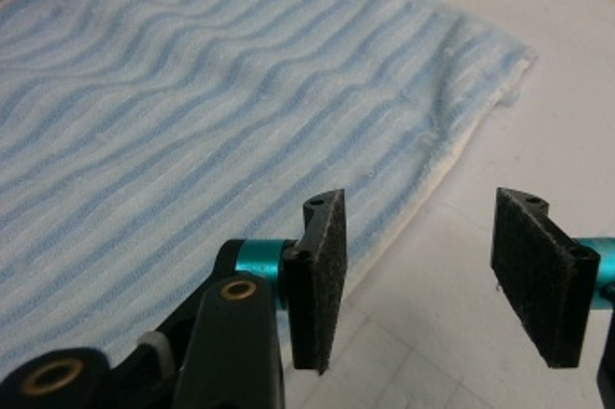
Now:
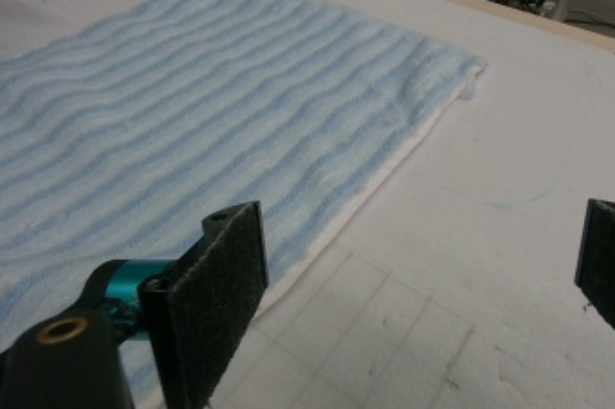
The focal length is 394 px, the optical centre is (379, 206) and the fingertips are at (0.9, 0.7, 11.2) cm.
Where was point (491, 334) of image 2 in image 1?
out of view
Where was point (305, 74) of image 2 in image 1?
[319, 73]
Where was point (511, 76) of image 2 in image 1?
[565, 72]
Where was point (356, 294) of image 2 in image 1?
[373, 374]
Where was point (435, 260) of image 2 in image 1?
[467, 330]
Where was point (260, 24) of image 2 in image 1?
out of view
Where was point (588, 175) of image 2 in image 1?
out of view
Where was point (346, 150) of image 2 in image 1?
[368, 180]
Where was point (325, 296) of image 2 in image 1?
[338, 376]
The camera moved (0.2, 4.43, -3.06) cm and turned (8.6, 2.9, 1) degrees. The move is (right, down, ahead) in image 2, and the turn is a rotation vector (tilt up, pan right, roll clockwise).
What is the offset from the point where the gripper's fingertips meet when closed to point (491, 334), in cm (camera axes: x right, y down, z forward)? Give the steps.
Same point in image 1: out of view, so can't triangulate
Estimated depth ~ 15.0 cm
Right of the camera = (x - centre x) * depth / focal length = (491 - 379) * 15.0 / 394 = 4.3 cm
Down from the camera = (y - centre y) * depth / focal length = (334 - 206) * 15.0 / 394 = 4.9 cm
From the fingertips = (right, down, depth) - fingertips = (4.3, 4.9, 15.0) - (0.9, 0.7, 11.2) = (3.4, 4.2, 3.8) cm
Is that point where the fingertips would close? no
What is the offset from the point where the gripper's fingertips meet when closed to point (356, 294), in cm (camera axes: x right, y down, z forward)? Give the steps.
Same point in image 1: (373, 374)
Lens distortion: small
Corrected for the turn = (373, 374) rotated by (-8.6, -2.9, -1) degrees = (355, 450)
Shift in y = 450 - 294 = 156 px
Pixels from centre = 450 - 206 = 244 px
Depth = (focal length * move down - pixels from centre * move ahead) / shift = (394 * 4.43 - 244 * (-3.06)) / 156 = (1745.42 - (-746.64)) / 156 = 2492.06 / 156 = 16.0 cm
Right of the camera = (x - centre x) * depth / focal length = (356 - 379) * 16.0 / 394 = -0.9 cm
Down from the camera = (y - centre y) * depth / focal length = (294 - 206) * 16.0 / 394 = 3.6 cm
From the fingertips = (right, down, depth) - fingertips = (-0.9, 3.6, 16.0) - (0.9, 0.7, 11.2) = (-1.8, 2.9, 4.8) cm
Is that point where the fingertips would close? no
